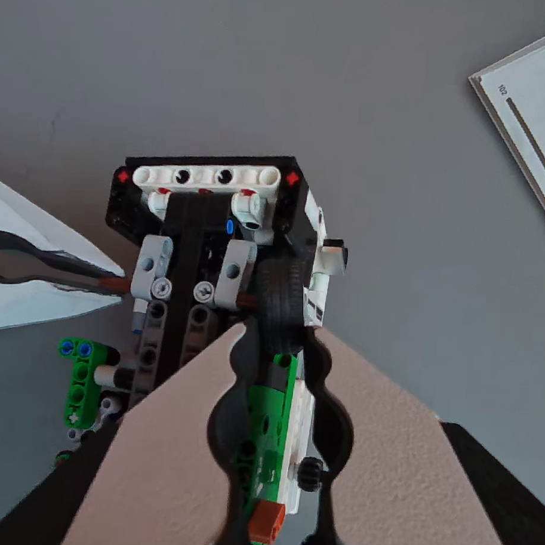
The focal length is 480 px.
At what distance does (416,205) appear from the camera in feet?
0.81

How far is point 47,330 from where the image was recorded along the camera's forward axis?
0.28 meters

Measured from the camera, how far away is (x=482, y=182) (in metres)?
0.24

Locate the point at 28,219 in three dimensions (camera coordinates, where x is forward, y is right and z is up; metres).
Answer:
(0.177, -0.084, 0.015)

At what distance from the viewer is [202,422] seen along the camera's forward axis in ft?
0.30

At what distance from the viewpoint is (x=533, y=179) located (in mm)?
231

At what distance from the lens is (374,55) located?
28.3 cm

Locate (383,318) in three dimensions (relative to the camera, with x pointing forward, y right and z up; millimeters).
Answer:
(231, 54, -25)

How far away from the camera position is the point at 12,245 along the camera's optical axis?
0.596 ft

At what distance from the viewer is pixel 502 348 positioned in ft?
0.69

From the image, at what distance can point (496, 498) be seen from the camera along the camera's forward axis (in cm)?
7.1

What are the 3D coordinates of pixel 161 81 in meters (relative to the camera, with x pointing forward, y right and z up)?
(0.319, -0.065, 0.106)
